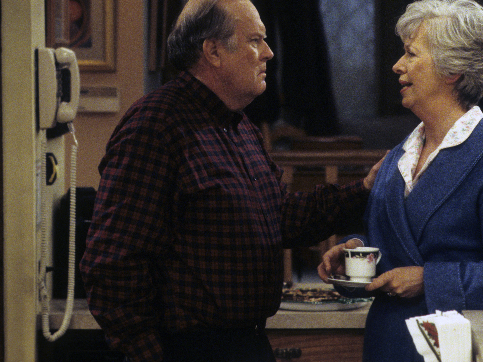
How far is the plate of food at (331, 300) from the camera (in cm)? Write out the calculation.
Edge pixels: (281, 299), (373, 299)
True size parallel to the image plane: about 27.9 cm
Size in pixels = 373 - 281 = 92 px
Focal length: about 1410 px
Depth = focal length * true size / size in pixels = 1410 * 27.9 / 92 = 427.6 cm
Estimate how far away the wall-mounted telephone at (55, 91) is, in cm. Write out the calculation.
Edge pixels: (51, 48), (52, 128)
True size parallel to the image plane: about 23.0 cm
Size in pixels = sqrt((52 - 51)^2 + (128 - 48)^2) = 80 px
Depth = focal length * true size / size in pixels = 1410 * 23.0 / 80 = 405.4 cm
